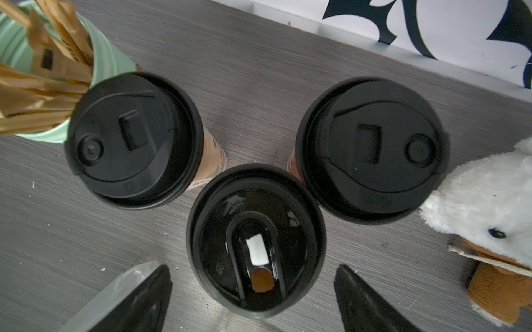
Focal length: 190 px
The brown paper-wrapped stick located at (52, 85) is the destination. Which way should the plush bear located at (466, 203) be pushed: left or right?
Left.
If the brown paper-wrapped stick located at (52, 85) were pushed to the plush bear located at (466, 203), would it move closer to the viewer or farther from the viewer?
Farther.
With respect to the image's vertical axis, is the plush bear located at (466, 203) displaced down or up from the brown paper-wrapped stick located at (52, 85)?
Down.
